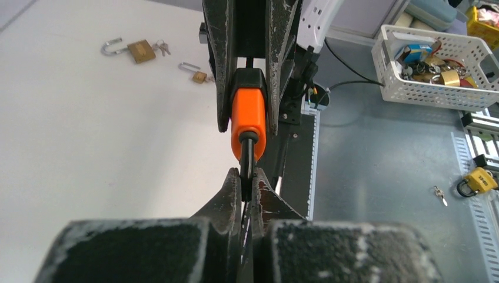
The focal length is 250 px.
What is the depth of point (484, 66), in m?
0.664
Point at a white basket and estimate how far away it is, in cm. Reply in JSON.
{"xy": [466, 49], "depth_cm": 70.4}
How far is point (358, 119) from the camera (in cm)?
61.2
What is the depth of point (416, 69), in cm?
67.2
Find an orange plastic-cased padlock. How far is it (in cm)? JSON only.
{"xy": [248, 103], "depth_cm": 13.8}
